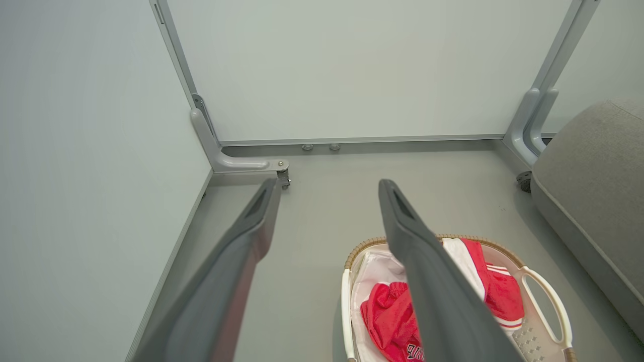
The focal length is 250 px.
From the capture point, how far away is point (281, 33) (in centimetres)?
57.0

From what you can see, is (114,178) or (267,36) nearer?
(114,178)

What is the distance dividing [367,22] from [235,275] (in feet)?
2.088

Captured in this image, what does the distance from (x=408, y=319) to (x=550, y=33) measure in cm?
76.5

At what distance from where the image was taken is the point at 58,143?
0.857 feet

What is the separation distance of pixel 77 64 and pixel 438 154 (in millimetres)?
887

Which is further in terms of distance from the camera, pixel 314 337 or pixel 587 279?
pixel 587 279

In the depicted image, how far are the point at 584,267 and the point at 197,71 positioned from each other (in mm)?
987

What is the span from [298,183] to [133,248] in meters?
0.435

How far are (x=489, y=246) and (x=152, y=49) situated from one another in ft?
2.253

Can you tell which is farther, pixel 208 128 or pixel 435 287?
pixel 208 128

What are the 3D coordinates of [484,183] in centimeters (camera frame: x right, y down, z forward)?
(48.0, 3.5, 72.8)

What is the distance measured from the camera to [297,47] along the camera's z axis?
59.3 centimetres

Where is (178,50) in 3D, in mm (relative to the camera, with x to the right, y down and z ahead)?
(-347, -293, 575)

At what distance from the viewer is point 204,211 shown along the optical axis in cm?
66.1

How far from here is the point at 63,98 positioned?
26.8 centimetres

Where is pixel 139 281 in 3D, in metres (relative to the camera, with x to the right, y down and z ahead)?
(-0.299, 0.177, 0.385)

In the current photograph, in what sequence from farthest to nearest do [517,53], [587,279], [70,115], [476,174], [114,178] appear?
[476,174] → [517,53] → [587,279] → [114,178] → [70,115]

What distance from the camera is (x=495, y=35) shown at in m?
0.593

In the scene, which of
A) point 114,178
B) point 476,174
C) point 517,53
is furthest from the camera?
point 476,174

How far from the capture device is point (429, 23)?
57.2cm

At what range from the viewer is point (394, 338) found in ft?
1.104

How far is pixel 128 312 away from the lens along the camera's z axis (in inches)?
14.09
